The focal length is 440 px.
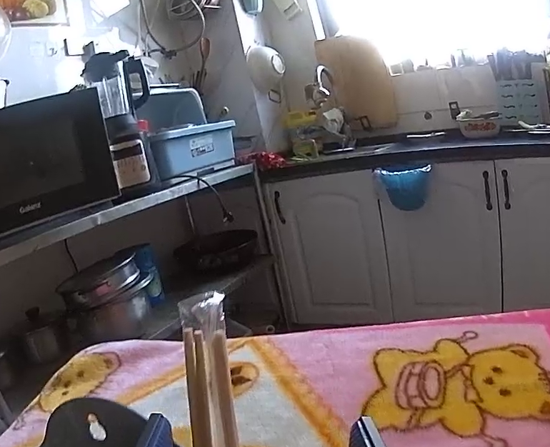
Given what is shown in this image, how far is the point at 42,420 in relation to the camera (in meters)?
0.49

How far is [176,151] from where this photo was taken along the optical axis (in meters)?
1.35

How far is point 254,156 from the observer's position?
161.6 centimetres

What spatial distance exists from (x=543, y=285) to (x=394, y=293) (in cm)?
54.3

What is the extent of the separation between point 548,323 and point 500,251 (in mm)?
918

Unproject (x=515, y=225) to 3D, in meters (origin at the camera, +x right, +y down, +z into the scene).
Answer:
(0.769, -0.029, 1.267)

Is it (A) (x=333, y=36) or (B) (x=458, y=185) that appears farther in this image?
(A) (x=333, y=36)

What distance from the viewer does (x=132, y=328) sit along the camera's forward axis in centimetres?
104.2

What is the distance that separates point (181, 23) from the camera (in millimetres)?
1811

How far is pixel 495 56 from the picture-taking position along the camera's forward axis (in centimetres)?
163.5

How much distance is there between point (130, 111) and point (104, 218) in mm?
358

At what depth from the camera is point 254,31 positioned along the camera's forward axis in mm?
1925

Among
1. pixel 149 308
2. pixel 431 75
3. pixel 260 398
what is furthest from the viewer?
pixel 431 75

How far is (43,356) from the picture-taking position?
39.51 inches

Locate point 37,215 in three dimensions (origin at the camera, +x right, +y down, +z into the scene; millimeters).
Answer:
(-473, -36, 795)

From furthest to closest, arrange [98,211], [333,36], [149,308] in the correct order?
1. [333,36]
2. [149,308]
3. [98,211]

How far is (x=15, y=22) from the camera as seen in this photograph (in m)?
1.17

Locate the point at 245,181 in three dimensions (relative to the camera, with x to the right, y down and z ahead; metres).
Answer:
(-0.109, -0.158, 1.640)

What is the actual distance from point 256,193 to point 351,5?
1128 mm

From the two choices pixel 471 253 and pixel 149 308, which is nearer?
pixel 149 308

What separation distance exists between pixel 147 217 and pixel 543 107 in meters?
1.67

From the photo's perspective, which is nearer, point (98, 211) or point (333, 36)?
point (98, 211)

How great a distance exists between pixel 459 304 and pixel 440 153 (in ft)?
1.72
